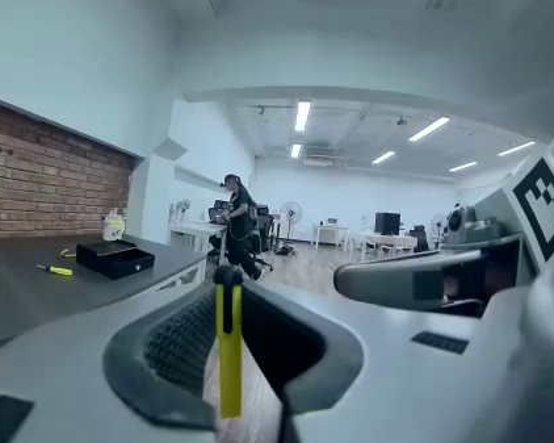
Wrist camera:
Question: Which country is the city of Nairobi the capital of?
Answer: Nairobi is the capital of Kenya.

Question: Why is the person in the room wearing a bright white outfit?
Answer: They're not; their clothes are dark.

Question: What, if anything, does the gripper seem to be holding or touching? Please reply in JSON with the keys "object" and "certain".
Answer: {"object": "what looks like a slim yellow item with a black top", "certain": false}

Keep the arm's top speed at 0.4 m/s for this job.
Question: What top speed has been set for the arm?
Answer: The arm's top speed is set to 0.4 m/s.

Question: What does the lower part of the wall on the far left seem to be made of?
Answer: It seems to be made of reddish-brown bricks.

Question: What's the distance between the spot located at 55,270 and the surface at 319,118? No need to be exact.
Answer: roughly 4.8 meters

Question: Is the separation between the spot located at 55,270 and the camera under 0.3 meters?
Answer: no

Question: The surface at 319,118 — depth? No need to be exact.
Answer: roughly 4.1 meters

